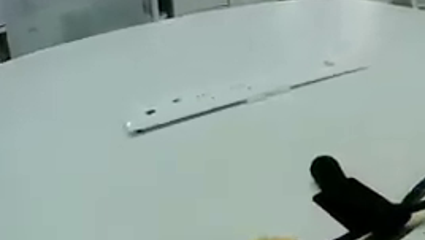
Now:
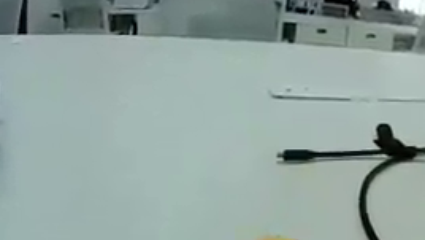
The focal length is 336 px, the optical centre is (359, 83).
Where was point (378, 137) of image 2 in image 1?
[320, 185]
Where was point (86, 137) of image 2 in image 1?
out of view
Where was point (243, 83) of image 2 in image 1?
[91, 112]
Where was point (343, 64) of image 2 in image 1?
[227, 34]
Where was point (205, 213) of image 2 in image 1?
out of view
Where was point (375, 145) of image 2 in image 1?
[320, 206]
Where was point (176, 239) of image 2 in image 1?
out of view
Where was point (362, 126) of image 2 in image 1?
[282, 159]
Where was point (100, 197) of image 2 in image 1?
out of view
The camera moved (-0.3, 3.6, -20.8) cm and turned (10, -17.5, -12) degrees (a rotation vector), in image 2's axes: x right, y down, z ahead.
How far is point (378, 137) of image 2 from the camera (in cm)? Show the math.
Same point in image 1: (320, 185)
Lens distortion: small
Corrected for the turn = (320, 185) rotated by (-10, 17.5, 12) degrees = (395, 253)
Parallax in y = 253 - 137 = 116 px
Pixels from centre = 253 - 83 = 170 px
Depth = (focal length · move down - pixels from centre · move ahead) / parallax = (336 · 3.6 - 170 · (-20.8)) / 116 = (1209.6 - (-3536)) / 116 = 4745.6 / 116 = 40.9 cm
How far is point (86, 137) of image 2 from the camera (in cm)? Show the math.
Same point in image 1: out of view, so can't triangulate
Depth ≈ 26.9 cm
